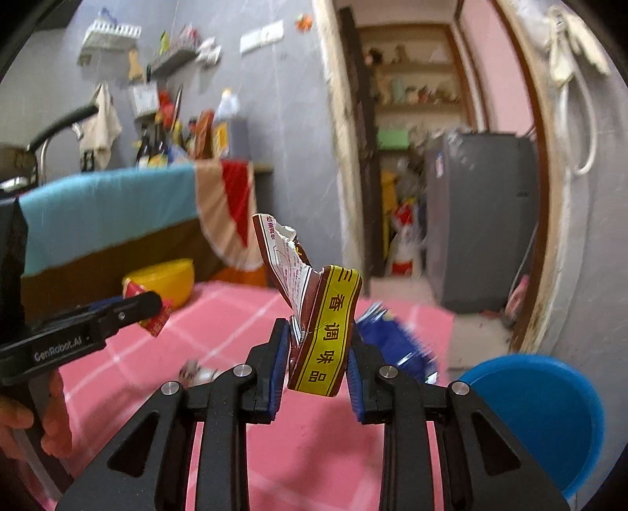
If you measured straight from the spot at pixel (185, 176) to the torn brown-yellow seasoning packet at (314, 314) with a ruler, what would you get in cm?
43.5 centimetres.
